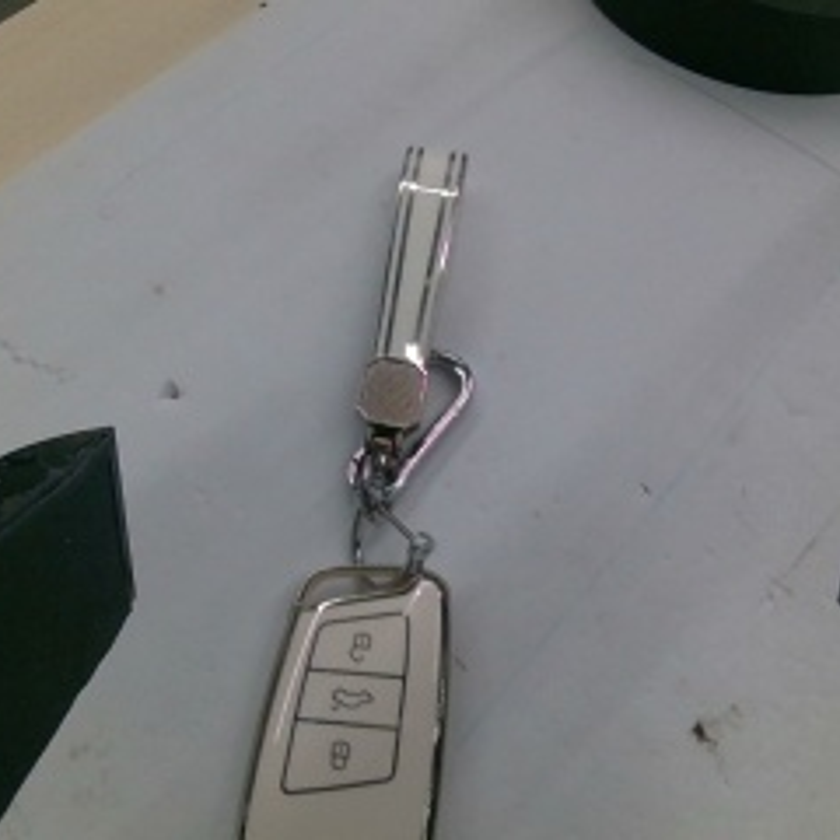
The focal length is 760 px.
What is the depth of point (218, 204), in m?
0.229
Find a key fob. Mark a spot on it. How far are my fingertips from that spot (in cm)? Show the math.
Where the fingertips would meet: at (474, 470), depth: about 11.4 cm
Key fob: at (344, 782), depth: about 15.2 cm
Forward = object depth - fingertip depth = 15.2 - 11.4 = 3.8 cm
Right of the fingertips: about -2.3 cm
Down from the fingertips: about 6.5 cm
Distance = sqrt(forward^2 + right^2 + down^2) = sqrt(3.8^2 + (-2.3)^2 + 6.5^2) = 7.9 cm
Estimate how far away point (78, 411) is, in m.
0.201
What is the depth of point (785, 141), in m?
0.243
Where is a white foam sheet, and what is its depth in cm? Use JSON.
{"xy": [705, 299], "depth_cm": 21.9}
